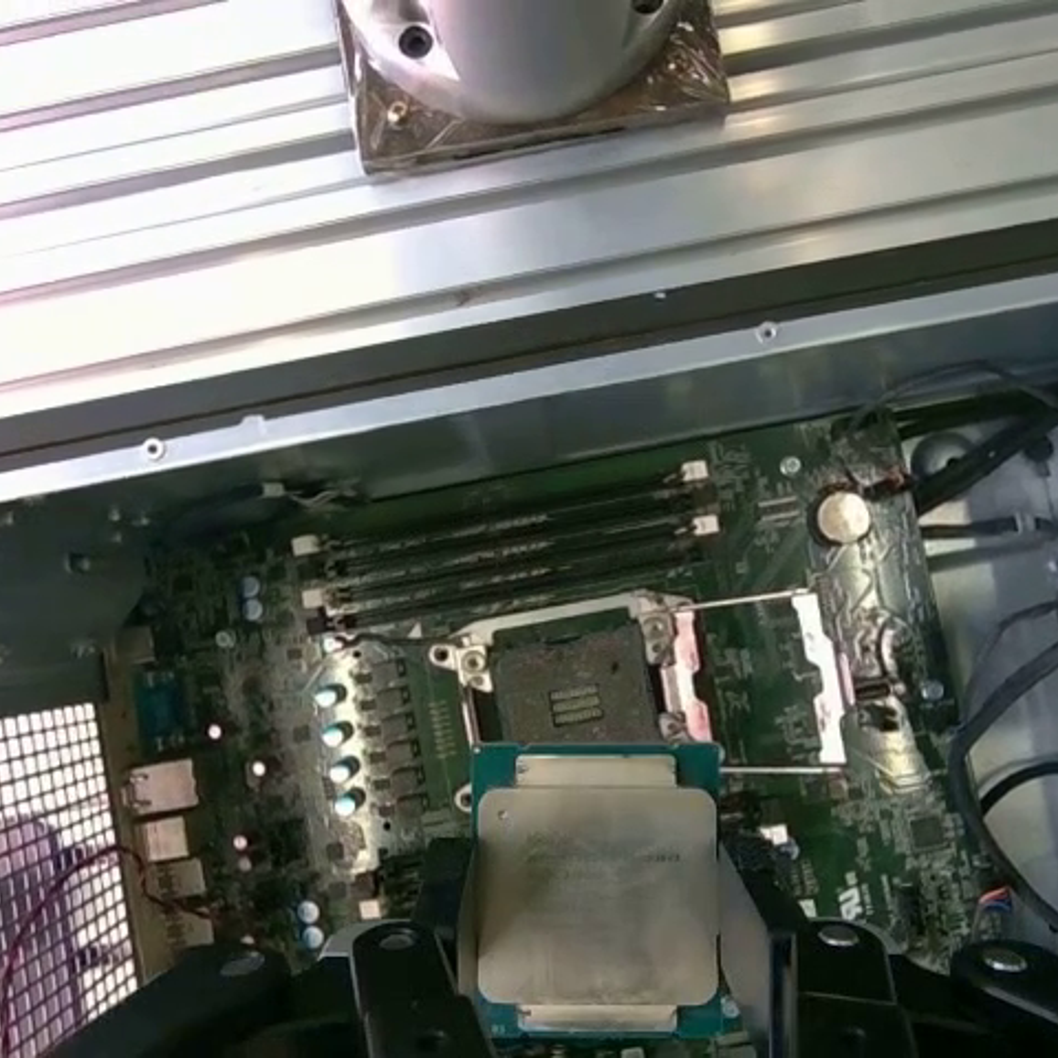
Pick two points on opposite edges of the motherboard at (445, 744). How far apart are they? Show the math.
Real size ≈ 30.2 cm
Endpoints: (128, 783), (949, 684)
Size in the image = √((949 − 128)² + (783 − 684)²) = 827 px
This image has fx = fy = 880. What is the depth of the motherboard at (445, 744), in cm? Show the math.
Distance = focal length × real size ÷ size in the image = 880 × 30.2 ÷ 827 = 32.1 cm
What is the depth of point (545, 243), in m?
0.369
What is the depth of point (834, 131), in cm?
36.7
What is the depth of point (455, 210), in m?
0.372
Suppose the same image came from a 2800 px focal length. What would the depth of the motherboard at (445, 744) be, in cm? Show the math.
Distance = focal length × real size ÷ size in the image = 2800 × 30.2 ÷ 827 = 102.2 cm
